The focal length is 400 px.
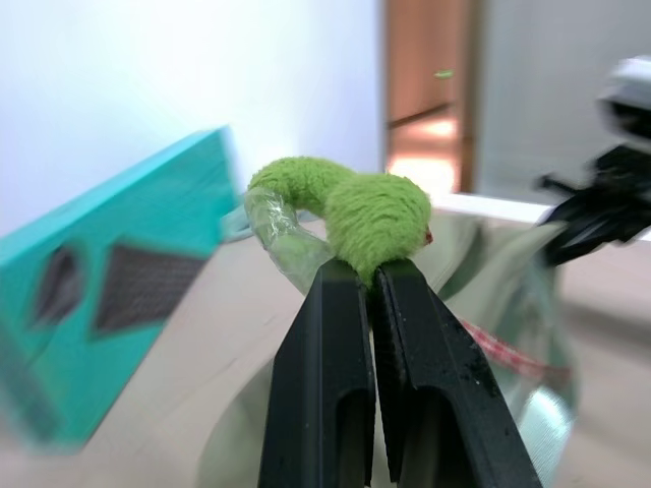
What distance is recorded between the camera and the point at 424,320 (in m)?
0.07

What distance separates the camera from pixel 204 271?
1.770ft

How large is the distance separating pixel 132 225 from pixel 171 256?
7.6 centimetres

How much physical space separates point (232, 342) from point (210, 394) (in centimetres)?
7.0

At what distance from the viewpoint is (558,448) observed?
270 mm

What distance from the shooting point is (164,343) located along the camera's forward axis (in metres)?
0.41

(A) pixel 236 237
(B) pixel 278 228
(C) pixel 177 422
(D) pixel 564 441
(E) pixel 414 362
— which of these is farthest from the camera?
(A) pixel 236 237

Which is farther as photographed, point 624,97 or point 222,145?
point 222,145

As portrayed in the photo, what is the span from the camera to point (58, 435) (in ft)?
0.96

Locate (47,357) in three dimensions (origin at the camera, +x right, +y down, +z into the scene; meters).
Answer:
(-0.196, 0.080, 0.274)

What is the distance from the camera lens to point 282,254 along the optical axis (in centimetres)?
11.0

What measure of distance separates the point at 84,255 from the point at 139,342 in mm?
107

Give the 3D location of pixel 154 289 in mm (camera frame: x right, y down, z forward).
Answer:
(-182, 49, 419)

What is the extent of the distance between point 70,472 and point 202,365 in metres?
0.13

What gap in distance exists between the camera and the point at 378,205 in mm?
89

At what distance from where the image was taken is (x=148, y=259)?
415 millimetres

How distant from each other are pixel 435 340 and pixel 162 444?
0.31 meters

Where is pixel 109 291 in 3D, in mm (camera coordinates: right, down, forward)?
(-192, 42, 348)

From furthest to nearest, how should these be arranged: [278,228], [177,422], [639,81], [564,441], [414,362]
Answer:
[177,422]
[564,441]
[639,81]
[278,228]
[414,362]

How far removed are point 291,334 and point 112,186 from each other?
0.39 m

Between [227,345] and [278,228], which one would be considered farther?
[227,345]

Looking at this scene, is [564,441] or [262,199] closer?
[262,199]

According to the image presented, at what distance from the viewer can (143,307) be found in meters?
0.40
